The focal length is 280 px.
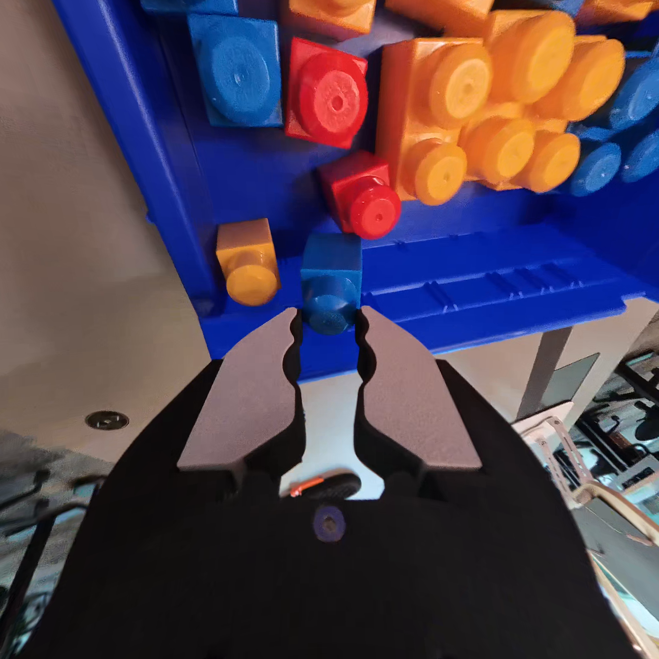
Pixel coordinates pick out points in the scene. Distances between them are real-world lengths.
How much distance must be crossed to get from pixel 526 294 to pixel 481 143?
9.7 cm

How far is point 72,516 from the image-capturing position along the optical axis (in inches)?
68.35

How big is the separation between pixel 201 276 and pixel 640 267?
0.909ft

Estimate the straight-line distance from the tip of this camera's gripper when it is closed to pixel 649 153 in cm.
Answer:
19.4

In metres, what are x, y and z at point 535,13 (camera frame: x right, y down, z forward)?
(0.084, -0.129, 0.113)

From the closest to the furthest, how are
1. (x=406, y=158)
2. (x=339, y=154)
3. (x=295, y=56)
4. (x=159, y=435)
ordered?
(x=159, y=435)
(x=295, y=56)
(x=406, y=158)
(x=339, y=154)

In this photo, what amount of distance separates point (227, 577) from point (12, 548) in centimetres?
315.4

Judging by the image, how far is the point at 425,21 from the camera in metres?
0.130

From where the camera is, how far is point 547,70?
0.112 m

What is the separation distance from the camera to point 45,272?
0.568ft

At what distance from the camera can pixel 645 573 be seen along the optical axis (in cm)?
49.1

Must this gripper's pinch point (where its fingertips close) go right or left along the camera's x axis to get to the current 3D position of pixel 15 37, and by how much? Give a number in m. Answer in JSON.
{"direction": "left", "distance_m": 0.128}

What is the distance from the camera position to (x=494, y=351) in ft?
1.272

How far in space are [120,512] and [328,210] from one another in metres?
0.181

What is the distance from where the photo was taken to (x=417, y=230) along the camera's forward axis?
21.5 centimetres

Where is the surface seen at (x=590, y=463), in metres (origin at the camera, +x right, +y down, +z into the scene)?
(3.559, 1.828, 3.770)

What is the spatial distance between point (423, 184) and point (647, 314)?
1.760 feet

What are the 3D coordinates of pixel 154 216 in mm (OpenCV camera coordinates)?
(-77, -50, 122)

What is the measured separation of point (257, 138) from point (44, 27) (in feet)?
0.289

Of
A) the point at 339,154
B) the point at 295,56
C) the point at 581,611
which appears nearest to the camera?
the point at 581,611

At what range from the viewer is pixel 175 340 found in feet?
0.762

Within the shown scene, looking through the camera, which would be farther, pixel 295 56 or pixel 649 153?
pixel 649 153

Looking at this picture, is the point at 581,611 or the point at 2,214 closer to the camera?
the point at 581,611

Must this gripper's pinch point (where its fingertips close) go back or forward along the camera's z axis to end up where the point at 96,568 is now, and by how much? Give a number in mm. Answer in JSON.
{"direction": "back", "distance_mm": 97}

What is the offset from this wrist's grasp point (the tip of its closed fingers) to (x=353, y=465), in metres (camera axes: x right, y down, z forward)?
(0.048, 0.277, 0.403)

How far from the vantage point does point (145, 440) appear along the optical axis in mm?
68

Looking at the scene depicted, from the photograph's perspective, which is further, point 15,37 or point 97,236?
point 97,236
